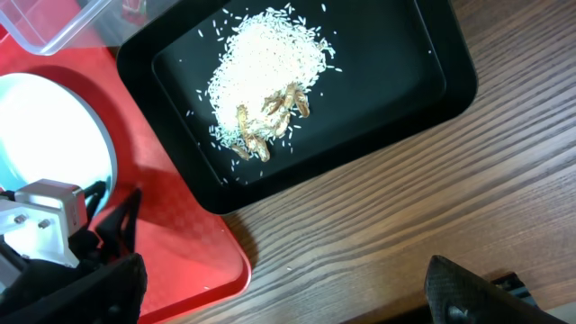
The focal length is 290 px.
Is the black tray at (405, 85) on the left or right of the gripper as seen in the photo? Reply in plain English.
To center on the black tray at (405, 85), the arm must translate right.
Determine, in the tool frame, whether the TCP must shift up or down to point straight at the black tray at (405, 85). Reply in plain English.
In the end effector's frame, pointing straight at the black tray at (405, 85) requires the gripper to move up.
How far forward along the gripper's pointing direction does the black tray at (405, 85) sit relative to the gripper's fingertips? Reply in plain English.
The along-axis distance from the fingertips to the black tray at (405, 85) works out to 0.198 m.
